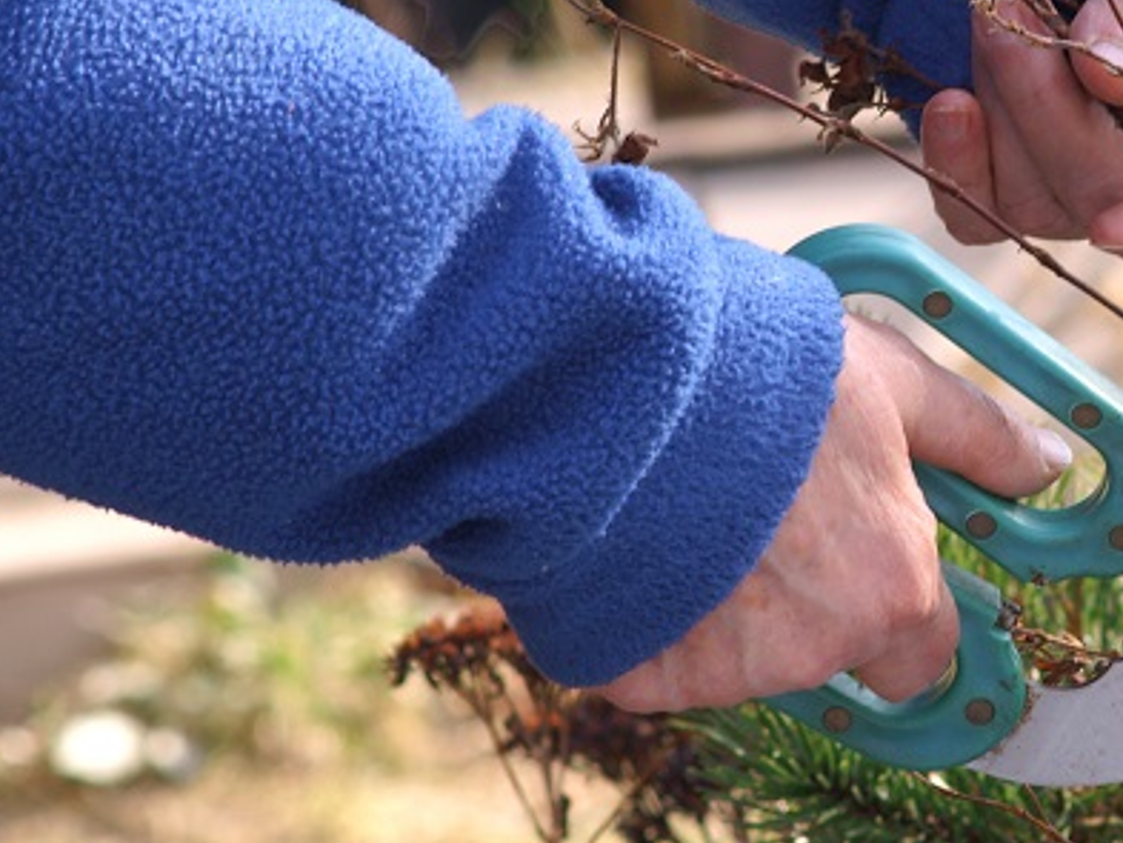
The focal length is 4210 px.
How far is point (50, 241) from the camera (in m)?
0.734
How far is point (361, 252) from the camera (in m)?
0.740
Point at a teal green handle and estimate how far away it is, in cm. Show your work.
Pixel: (990, 518)
Opposite edges: (972, 758), (1007, 307)
Apparent span = √((1007 − 972)² + (758 − 307)²) = 452 px
True span ≈ 9.0 cm
Depth = focal length × true span / apparent span = 4210 × 9.0 / 452 = 83.8 cm
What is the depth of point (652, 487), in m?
0.760
